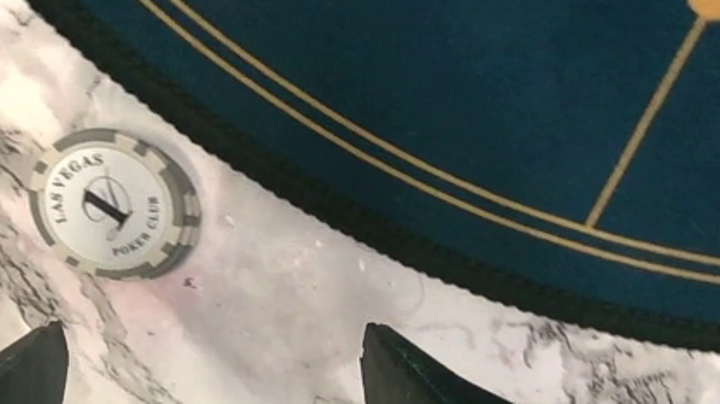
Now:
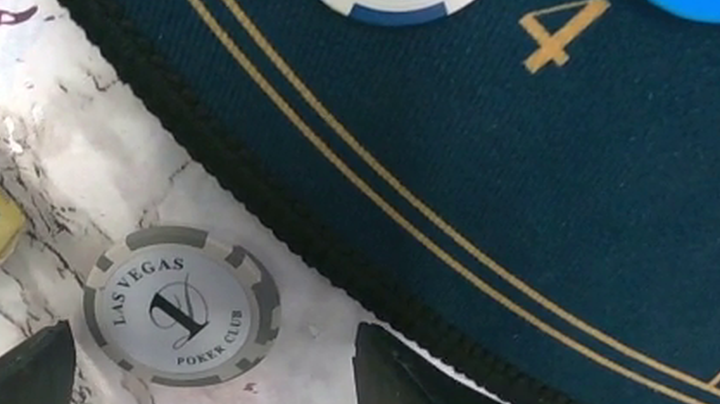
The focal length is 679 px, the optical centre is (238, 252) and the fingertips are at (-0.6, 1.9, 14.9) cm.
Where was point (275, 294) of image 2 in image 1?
[187, 184]
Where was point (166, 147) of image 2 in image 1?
[79, 65]
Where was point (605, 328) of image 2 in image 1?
[474, 180]
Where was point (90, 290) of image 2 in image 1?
[33, 193]
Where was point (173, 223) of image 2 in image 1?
[91, 127]
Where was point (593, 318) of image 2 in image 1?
[460, 171]
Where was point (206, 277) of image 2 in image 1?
[122, 168]
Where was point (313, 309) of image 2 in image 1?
[225, 199]
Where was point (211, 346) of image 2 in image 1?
[138, 233]
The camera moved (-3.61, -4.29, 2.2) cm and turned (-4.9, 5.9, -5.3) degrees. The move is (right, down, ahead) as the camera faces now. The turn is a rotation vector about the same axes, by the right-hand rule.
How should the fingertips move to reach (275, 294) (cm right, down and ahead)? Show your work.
Same point in image 1: (187, 184)
Lens distortion: small
Corrected for the turn = (187, 184) rotated by (4.9, -5.9, 5.3) degrees = (124, 116)
Shift in y = 116 - 294 = -178 px
Pixels from centre = 116 - 252 = -136 px
Depth = (focal length · move down - pixels from centre · move ahead) / shift = (679 · (-4.29) - (-136) · 2.2) / (-178) = (-2912.91 - (-299.2)) / (-178) = -2613.71 / (-178) = 14.7 cm
Right of the camera = (x - centre x) · depth / focal length = (275 - 238) · 14.7 / 679 = 0.8 cm
Down from the camera = (y - centre y) · depth / focal length = (294 - 252) · 14.7 / 679 = 0.9 cm
From the fingertips = (right, down, depth) - fingertips = (0.8, 0.9, 14.7) - (-0.6, 1.9, 14.9) = (1.4, -1.0, -0.2) cm
Between the fingers? maybe
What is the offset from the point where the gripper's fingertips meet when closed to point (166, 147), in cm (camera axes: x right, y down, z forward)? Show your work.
Same point in image 1: (79, 65)
Lens distortion: small
Corrected for the turn = (79, 65) rotated by (4.9, -5.9, 5.3) degrees = (19, -24)
Shift in y = -24 - 147 = -171 px
Pixels from centre = -24 - 252 = -276 px
Depth = (focal length · move down - pixels from centre · move ahead) / shift = (679 · (-4.29) - (-276) · 2.2) / (-171) = (-2912.91 - (-607.2)) / (-171) = -2305.71 / (-171) = 13.5 cm
Right of the camera = (x - centre x) · depth / focal length = (166 - 238) · 13.5 / 679 = -1.4 cm
Down from the camera = (y - centre y) · depth / focal length = (147 - 252) · 13.5 / 679 = -2.1 cm
From the fingertips = (right, down, depth) - fingertips = (-1.4, -2.1, 13.5) - (-0.6, 1.9, 14.9) = (-0.8, -4.0, -1.4) cm
Between the fingers? no
